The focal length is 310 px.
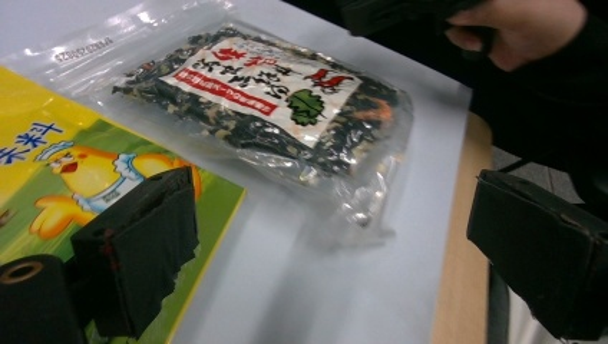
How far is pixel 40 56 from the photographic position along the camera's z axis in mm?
219

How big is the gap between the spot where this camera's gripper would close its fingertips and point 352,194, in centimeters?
9.4

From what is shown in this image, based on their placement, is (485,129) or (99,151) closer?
(99,151)

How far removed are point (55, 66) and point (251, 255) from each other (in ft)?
0.638

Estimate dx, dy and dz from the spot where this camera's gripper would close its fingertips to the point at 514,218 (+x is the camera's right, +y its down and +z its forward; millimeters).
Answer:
(42, 4, -37)

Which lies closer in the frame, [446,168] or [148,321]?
[148,321]

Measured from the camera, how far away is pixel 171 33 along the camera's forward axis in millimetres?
275

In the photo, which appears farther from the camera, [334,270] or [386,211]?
[386,211]

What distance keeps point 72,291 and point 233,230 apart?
11.8 cm

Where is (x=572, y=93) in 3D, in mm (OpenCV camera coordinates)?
(228, -67, 262)

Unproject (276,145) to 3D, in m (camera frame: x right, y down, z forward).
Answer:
(-0.017, -0.016, 0.184)

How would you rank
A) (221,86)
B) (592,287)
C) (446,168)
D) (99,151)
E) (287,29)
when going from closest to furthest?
(592,287) < (99,151) < (221,86) < (446,168) < (287,29)

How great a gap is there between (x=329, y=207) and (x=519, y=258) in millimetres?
130

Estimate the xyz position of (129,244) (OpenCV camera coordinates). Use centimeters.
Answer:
(-3.6, 1.5, 6.4)

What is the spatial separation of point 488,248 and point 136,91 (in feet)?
0.692

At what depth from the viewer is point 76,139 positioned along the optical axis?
16.3cm

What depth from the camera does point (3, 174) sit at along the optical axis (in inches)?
5.47

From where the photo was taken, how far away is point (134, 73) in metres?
0.218

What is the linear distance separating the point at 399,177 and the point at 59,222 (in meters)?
0.203

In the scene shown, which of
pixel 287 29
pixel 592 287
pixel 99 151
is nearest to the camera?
pixel 592 287

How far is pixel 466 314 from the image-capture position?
19.8cm

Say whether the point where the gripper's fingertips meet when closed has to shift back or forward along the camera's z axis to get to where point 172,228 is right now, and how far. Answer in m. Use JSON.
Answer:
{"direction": "back", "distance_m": 0.035}

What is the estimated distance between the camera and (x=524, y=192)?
76 mm

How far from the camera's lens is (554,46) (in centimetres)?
24.1

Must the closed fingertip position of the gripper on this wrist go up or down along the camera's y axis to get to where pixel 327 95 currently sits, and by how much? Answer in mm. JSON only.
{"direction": "up", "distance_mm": 61}

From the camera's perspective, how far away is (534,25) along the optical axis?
9.02 inches
